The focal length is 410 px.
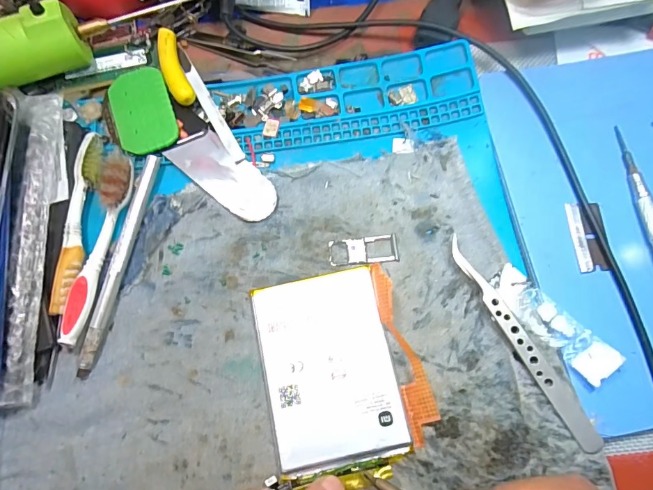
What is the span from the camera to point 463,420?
20.3cm

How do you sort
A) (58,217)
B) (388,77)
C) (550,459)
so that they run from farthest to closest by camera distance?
(388,77)
(58,217)
(550,459)

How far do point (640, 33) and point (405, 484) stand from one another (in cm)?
31.3

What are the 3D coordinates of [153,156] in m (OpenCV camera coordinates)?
(-0.101, -0.052, 0.239)

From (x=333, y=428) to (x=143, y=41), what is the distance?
0.265 metres

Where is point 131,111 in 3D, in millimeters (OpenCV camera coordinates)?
(-119, -82, 250)

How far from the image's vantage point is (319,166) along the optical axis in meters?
0.244

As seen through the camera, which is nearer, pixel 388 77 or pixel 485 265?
pixel 485 265

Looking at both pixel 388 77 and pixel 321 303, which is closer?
pixel 321 303

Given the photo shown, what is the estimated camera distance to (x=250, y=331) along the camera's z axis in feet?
0.719

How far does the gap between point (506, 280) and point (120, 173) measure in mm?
221

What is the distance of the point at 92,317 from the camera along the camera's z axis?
21.6 centimetres

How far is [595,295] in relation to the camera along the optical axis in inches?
8.67

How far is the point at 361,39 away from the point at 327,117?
6.9cm

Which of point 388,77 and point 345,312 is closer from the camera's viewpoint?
point 345,312

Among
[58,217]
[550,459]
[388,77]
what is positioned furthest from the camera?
[388,77]

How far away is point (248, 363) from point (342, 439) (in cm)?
6.0

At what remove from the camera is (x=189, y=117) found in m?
0.253

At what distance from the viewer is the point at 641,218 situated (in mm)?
226

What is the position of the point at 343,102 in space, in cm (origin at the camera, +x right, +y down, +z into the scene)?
(1.1, -8.9, 25.6)

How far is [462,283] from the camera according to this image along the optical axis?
0.223 m

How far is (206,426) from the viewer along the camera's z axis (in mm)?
205

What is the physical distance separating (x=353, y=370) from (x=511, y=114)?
0.178 m
